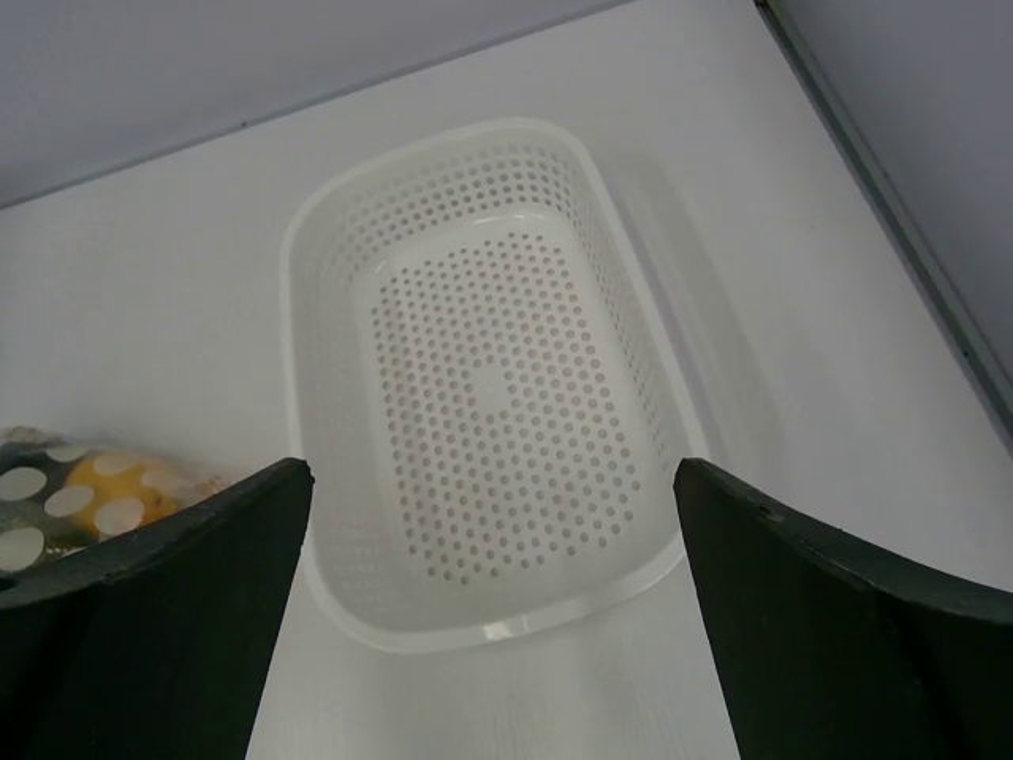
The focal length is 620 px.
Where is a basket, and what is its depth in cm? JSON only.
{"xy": [494, 420], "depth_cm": 45.6}
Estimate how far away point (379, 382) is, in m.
0.491
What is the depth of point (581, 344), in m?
0.464
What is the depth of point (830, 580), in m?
0.081
